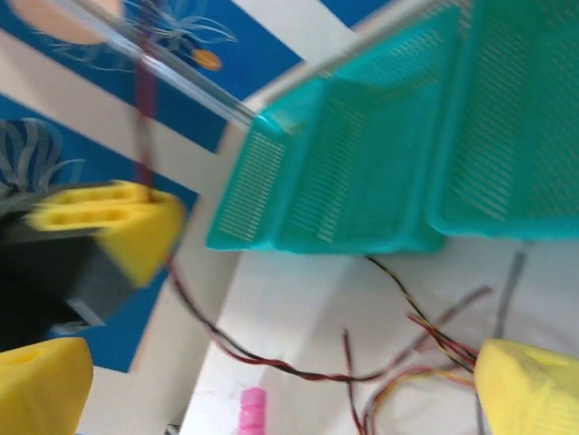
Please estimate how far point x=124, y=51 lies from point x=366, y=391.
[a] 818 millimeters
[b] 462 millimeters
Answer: a
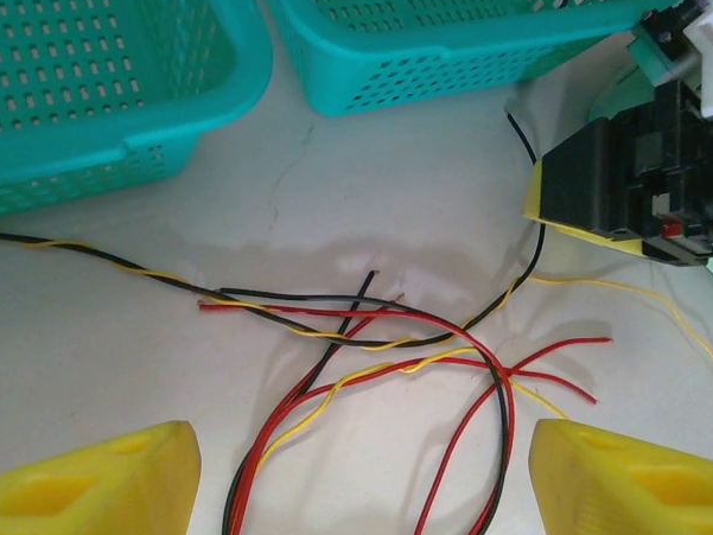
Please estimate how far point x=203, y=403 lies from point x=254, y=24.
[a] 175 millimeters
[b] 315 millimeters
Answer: a
